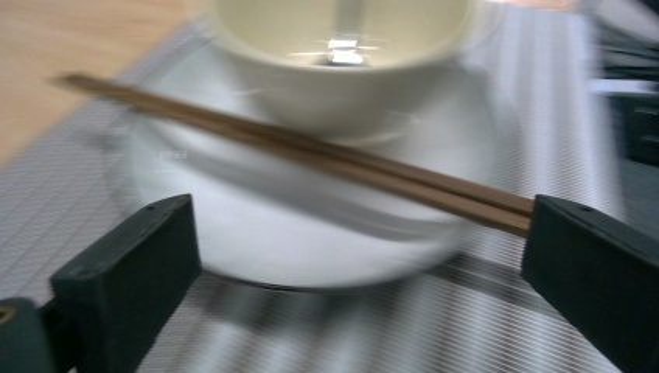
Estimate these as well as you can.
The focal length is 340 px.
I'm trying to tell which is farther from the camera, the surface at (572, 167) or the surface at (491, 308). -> surface at (572, 167)
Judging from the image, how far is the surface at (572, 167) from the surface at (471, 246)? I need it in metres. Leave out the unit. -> 0.082
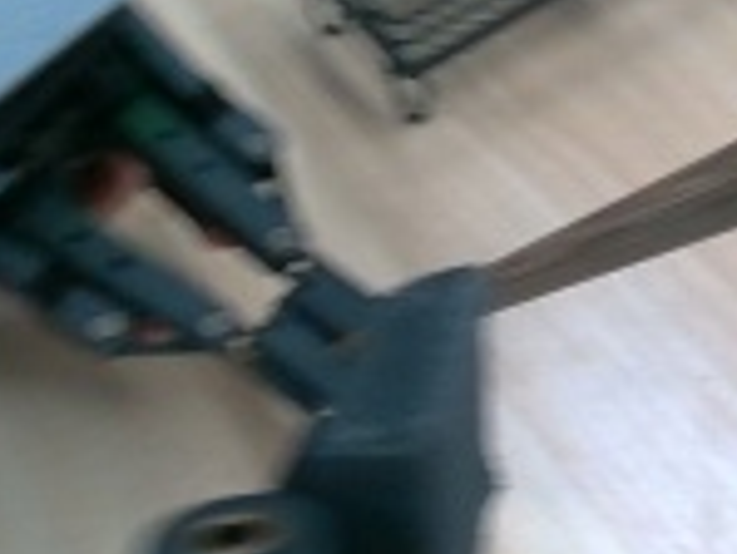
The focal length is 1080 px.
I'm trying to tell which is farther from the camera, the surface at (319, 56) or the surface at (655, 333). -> surface at (319, 56)
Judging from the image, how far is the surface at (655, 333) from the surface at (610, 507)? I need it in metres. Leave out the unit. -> 0.056
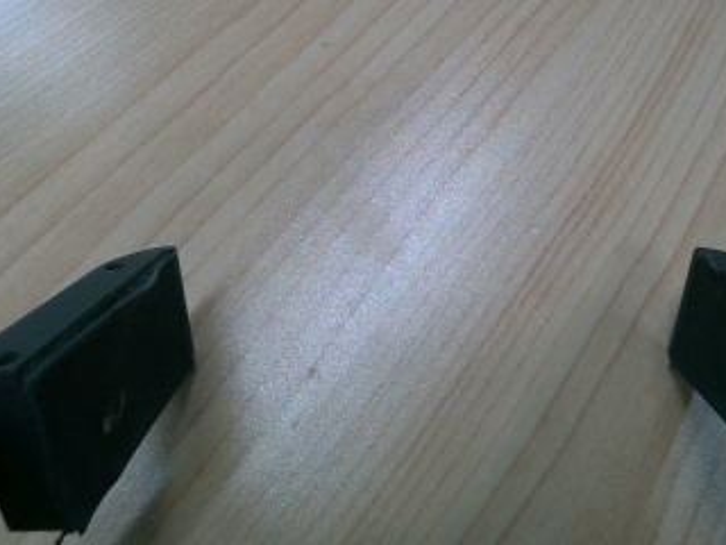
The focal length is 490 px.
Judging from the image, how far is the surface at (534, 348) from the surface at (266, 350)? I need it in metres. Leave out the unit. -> 0.053
